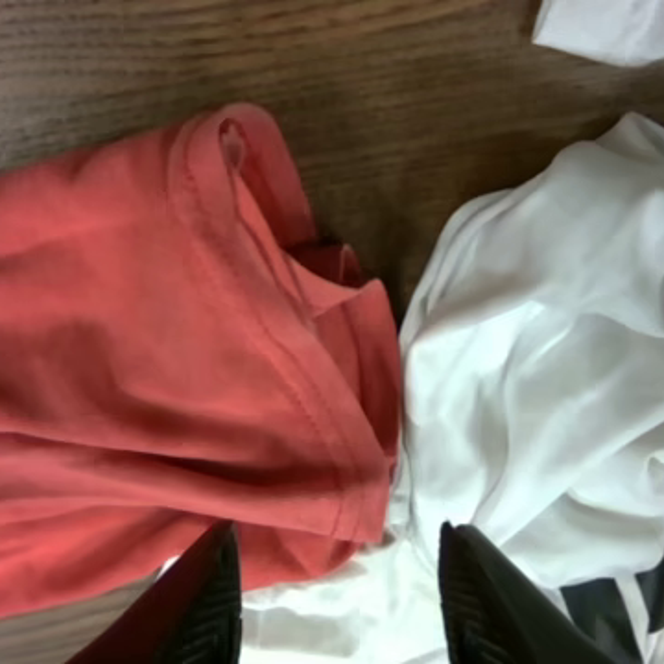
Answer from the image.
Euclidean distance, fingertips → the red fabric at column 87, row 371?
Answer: About 104 millimetres
